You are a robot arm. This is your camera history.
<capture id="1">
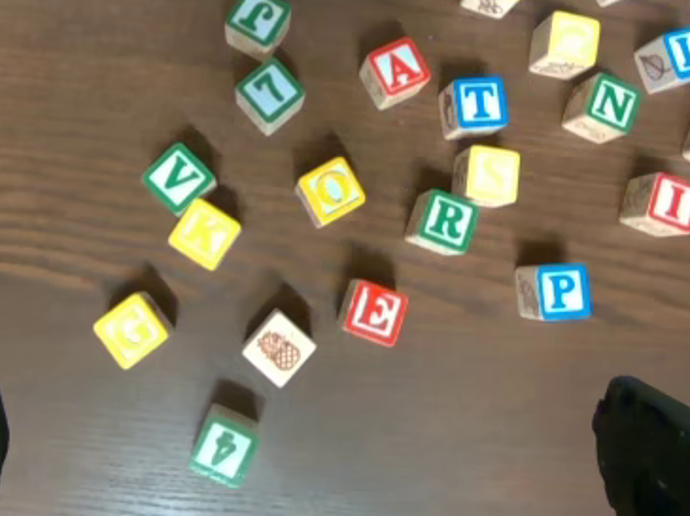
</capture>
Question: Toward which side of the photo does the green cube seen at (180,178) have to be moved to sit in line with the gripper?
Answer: right

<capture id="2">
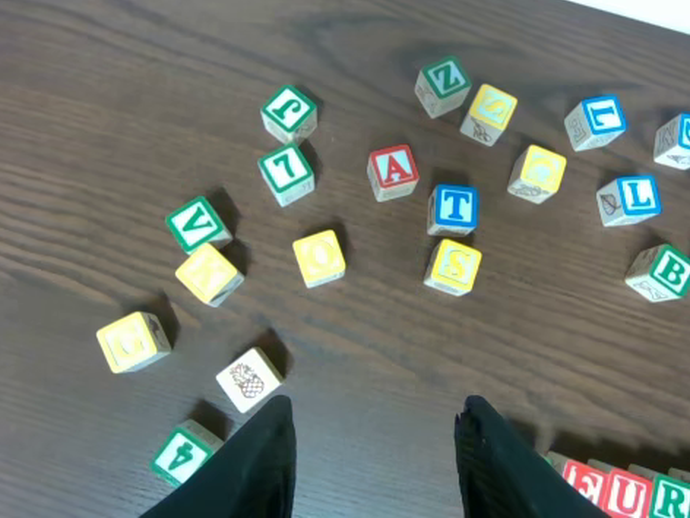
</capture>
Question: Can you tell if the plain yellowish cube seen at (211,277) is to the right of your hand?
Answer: no

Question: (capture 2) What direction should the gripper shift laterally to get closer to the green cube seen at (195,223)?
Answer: left

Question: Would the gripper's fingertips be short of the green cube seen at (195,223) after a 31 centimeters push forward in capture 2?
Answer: no

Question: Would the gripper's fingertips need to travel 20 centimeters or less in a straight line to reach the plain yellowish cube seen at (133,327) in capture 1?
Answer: no

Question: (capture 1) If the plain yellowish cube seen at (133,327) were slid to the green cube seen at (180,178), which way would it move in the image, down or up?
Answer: up

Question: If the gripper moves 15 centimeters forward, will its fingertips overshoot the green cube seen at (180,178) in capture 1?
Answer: no

